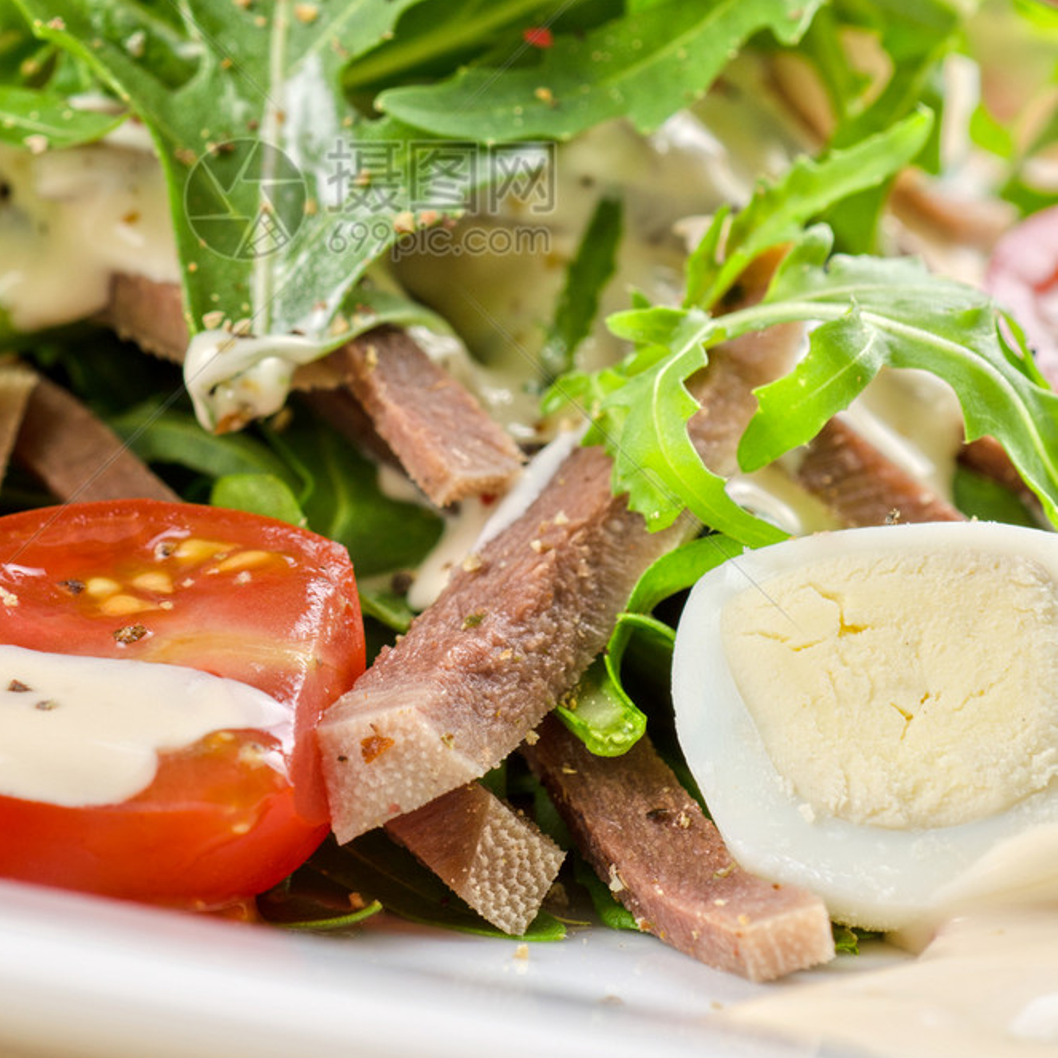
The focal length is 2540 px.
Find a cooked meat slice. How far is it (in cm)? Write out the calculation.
Location: (516, 624)
Endpoints: (332, 827), (789, 329)
Size in pixels = √((789 - 332)² + (827 - 329)²) = 676 px
Physical size ≈ 4.0 cm
Distance = focal length × physical size / size in pixels = 2540 × 4.0 / 676 = 15.0 cm
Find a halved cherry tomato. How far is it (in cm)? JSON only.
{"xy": [141, 619], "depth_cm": 14.5}
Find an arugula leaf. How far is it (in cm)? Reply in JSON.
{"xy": [260, 91], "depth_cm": 17.6}
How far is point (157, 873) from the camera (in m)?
0.135
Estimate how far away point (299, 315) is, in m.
0.167
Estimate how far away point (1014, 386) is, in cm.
15.4
